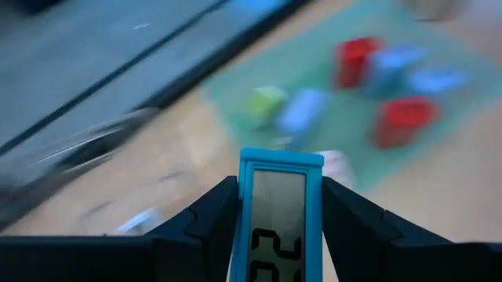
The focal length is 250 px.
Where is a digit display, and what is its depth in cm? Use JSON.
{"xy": [276, 257], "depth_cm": 9.1}
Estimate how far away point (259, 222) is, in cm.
9.3
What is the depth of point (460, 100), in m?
0.311
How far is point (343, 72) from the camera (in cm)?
31.0
